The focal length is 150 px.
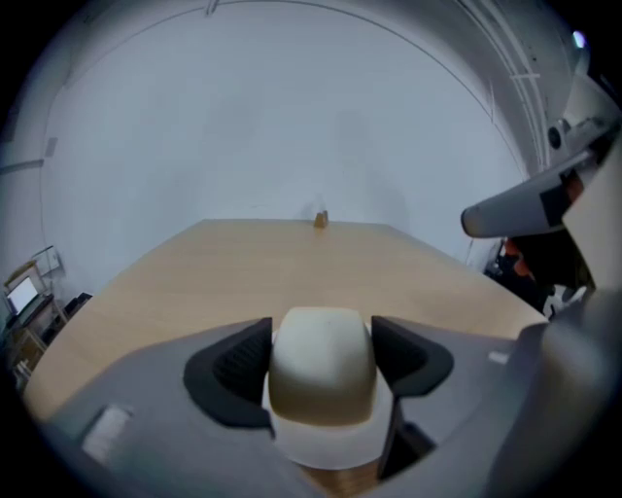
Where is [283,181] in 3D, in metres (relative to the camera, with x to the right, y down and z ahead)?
(-0.137, -0.303, 0.615)

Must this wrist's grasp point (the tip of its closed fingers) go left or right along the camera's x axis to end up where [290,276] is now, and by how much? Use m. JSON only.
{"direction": "left", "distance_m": 0.054}

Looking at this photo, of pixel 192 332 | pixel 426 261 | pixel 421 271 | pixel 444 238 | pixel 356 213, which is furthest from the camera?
pixel 444 238

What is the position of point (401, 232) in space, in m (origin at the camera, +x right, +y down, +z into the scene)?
(0.449, -0.082, 0.683)

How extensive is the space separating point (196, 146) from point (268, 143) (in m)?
0.320

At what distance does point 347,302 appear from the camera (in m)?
0.225

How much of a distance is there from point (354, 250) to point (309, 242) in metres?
0.136

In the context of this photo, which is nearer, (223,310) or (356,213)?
(223,310)

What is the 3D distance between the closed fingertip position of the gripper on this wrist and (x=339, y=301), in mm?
124

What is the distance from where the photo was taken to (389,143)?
631 millimetres

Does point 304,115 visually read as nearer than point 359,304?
No

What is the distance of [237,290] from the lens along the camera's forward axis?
8.86 inches

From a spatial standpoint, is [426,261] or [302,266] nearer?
[302,266]

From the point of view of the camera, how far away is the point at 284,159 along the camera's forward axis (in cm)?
57.5

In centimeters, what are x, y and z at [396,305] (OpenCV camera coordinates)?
(13.9, 9.7, 22.1)

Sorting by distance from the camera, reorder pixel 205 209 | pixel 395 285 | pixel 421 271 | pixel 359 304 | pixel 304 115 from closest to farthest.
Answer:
pixel 359 304 < pixel 395 285 < pixel 421 271 < pixel 304 115 < pixel 205 209

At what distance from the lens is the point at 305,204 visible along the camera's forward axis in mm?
683

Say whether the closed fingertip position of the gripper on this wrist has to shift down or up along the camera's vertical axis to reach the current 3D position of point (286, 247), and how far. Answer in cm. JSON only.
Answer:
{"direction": "up", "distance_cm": 5.7}

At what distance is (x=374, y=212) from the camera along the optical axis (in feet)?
2.555

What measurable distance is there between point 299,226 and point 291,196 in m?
0.161

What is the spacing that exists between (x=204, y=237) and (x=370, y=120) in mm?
892

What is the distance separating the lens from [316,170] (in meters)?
0.627

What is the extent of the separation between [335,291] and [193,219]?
0.721m

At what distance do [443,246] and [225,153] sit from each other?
1.580m

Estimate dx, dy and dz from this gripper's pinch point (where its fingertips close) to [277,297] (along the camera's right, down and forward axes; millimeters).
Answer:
(-66, 23, 113)

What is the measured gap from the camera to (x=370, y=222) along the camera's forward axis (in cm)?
79.5

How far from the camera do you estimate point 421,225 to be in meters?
0.898
